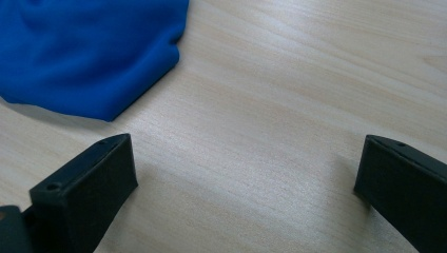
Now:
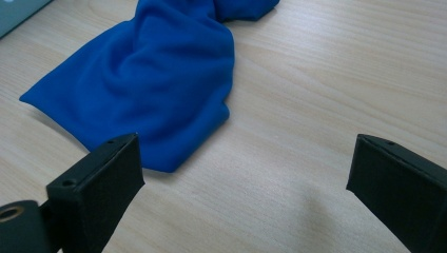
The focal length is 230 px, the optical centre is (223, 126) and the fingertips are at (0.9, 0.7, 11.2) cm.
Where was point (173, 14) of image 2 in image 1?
out of view
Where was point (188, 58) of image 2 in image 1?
out of view
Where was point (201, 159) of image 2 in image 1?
[146, 107]
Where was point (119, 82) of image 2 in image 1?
[39, 15]
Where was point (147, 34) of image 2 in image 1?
out of view
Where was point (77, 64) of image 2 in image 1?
out of view
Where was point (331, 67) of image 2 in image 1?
[308, 13]
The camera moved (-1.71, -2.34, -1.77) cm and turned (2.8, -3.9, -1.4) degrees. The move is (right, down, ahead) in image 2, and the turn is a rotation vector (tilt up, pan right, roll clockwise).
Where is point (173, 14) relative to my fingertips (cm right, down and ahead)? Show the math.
Match in image 1: out of view, so can't triangulate
Depth ≈ 13.7 cm
Right of the camera = (x - centre x) * depth / focal length = (173 - 223) * 13.7 / 230 = -3.0 cm
Down from the camera = (y - centre y) * depth / focal length = (14 - 126) * 13.7 / 230 = -6.7 cm
From the fingertips = (right, down, depth) - fingertips = (-3.0, -6.7, 13.7) - (0.9, 0.7, 11.2) = (-3.9, -7.4, 2.5) cm
If I closed now, would that point be between the fingertips? no
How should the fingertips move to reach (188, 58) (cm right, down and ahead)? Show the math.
Match in image 1: out of view, so can't triangulate
Depth ≈ 13.4 cm
Right of the camera = (x - centre x) * depth / focal length = (188 - 223) * 13.4 / 230 = -2.0 cm
Down from the camera = (y - centre y) * depth / focal length = (58 - 126) * 13.4 / 230 = -4.0 cm
From the fingertips = (right, down, depth) - fingertips = (-2.0, -4.0, 13.4) - (0.9, 0.7, 11.2) = (-2.9, -4.7, 2.2) cm
If I closed now, would that point be between the fingertips? no
